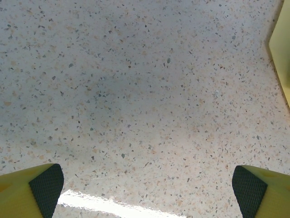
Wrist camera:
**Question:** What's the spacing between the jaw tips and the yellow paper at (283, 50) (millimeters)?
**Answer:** Approx. 232 mm

